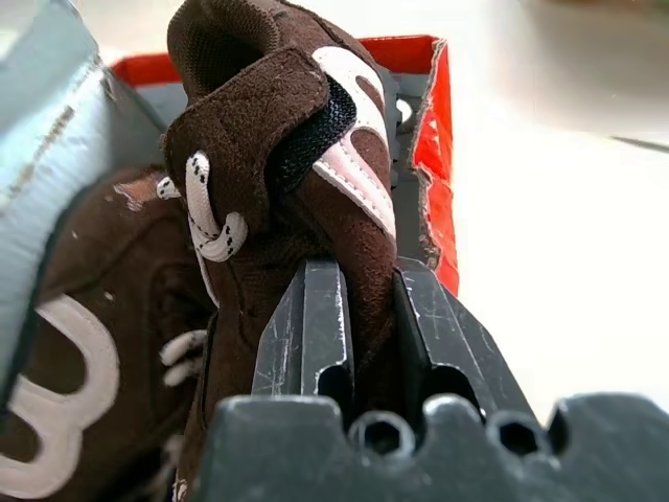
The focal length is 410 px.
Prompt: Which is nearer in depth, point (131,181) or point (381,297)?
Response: Point (381,297)

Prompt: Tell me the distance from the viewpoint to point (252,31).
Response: 96 mm

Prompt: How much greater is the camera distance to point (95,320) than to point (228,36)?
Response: 39 mm

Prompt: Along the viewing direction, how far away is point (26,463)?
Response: 130 mm

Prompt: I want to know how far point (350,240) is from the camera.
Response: 84 mm

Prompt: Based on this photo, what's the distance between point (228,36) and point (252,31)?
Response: 9 mm

